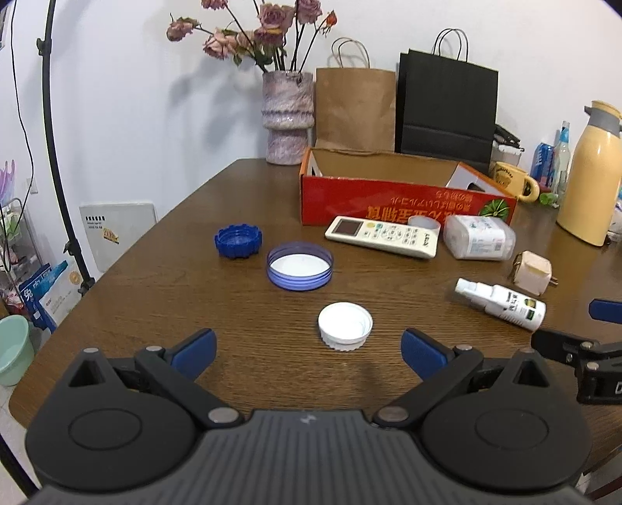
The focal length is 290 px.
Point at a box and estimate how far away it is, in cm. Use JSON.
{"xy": [381, 186], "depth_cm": 35.4}
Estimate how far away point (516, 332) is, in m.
0.216
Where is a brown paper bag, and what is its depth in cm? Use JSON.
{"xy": [355, 100], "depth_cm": 64.2}
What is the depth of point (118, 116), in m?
0.739
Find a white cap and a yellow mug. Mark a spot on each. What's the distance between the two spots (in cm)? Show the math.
White cap: pixel (344, 323), depth ≈ 21.2 cm
Yellow mug: pixel (515, 179), depth ≈ 56.0 cm
Offset in the image plane ≈ 53.6 cm
Depth offset = 56.0 - 21.2 = 34.8 cm
Total distance = √(offset in the image plane² + depth offset²) = √(53.6² + 34.8²) = 63.9 cm
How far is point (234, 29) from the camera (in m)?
0.595
